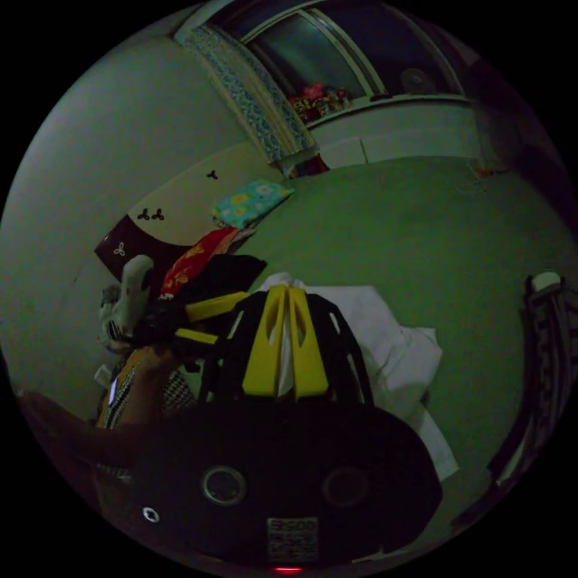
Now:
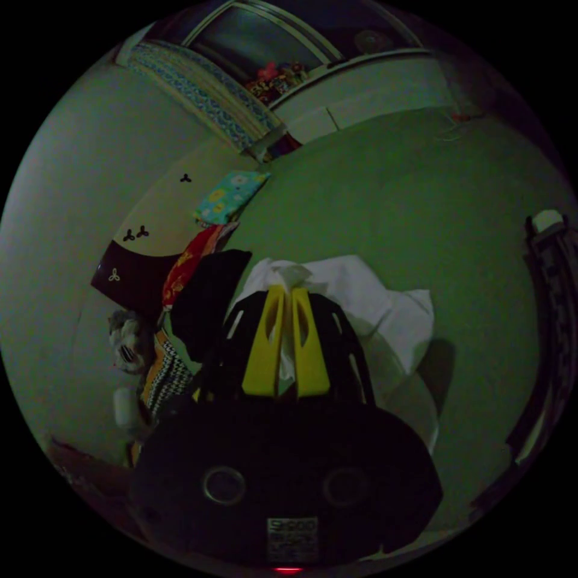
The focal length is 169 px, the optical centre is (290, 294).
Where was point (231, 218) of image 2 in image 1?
[249, 224]
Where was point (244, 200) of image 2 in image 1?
[264, 210]
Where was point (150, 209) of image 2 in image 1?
[171, 195]
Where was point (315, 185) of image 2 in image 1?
[338, 211]
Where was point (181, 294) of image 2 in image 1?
[185, 286]
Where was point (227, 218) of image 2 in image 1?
[245, 223]
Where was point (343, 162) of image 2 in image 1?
[369, 196]
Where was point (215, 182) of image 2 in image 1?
[239, 186]
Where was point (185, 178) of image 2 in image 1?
[212, 174]
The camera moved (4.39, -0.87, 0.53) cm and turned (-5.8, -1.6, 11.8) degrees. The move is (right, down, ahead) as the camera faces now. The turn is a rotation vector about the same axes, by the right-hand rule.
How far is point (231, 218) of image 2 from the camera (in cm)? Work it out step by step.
Match in image 1: (249, 224)
Lens distortion: too large to triangulate
Depth ≈ 110.9 cm
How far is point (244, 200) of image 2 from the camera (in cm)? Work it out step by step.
Match in image 1: (264, 210)
Lens distortion: too large to triangulate
Depth ≈ 114.5 cm
